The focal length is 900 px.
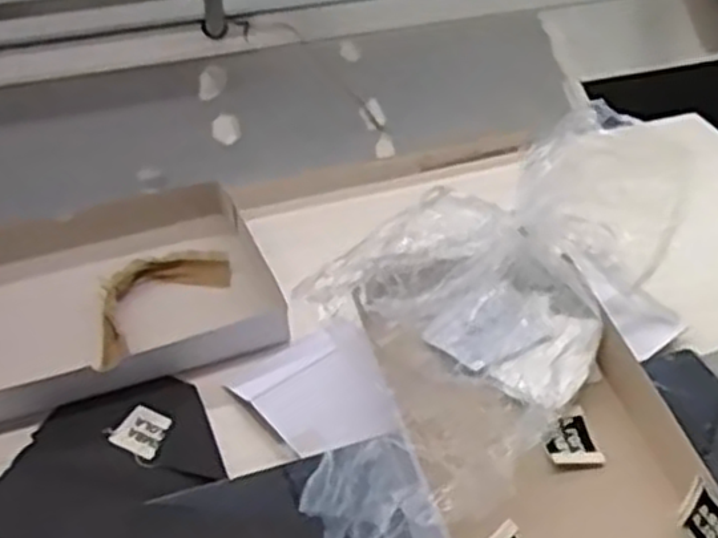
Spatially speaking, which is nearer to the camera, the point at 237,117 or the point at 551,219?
the point at 551,219

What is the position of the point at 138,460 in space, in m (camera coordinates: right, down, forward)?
(-0.150, 0.130, 0.610)

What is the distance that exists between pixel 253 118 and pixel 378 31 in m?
0.227

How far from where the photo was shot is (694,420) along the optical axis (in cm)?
61.9

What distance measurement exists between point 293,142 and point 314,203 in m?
0.292

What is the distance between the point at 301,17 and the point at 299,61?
72mm

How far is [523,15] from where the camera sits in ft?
4.095

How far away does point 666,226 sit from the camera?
2.071 ft

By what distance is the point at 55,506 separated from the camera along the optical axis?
569 millimetres

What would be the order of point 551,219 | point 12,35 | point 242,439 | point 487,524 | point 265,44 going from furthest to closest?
point 265,44
point 12,35
point 551,219
point 242,439
point 487,524

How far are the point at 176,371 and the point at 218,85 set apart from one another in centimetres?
55.9

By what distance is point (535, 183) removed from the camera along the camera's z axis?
0.656 metres

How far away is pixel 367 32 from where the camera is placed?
1.204m

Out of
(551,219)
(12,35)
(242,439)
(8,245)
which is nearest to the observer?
(242,439)

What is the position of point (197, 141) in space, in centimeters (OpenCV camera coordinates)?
(-19.7, -15.5, 108.8)

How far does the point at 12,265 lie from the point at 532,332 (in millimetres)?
442

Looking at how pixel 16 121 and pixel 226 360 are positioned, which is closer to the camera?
pixel 226 360

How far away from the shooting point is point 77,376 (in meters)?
0.625

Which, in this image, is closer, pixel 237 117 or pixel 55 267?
pixel 55 267

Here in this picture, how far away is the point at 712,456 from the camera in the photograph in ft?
1.951

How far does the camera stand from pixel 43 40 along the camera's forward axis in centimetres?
105.7

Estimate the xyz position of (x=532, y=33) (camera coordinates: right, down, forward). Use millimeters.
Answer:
(238, -323, 1235)

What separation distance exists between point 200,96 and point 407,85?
269mm
